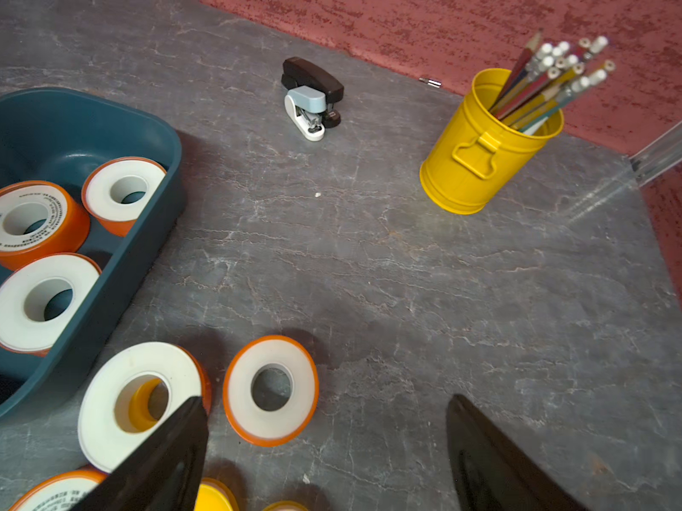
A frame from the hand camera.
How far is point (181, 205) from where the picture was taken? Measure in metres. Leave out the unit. 0.269
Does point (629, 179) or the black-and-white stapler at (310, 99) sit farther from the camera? point (629, 179)
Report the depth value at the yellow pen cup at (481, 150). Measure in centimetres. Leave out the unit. 28.6
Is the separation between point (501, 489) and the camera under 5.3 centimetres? No
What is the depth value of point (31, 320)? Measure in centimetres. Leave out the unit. 19.2
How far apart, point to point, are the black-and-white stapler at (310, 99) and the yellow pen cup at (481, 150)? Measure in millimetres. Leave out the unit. 190
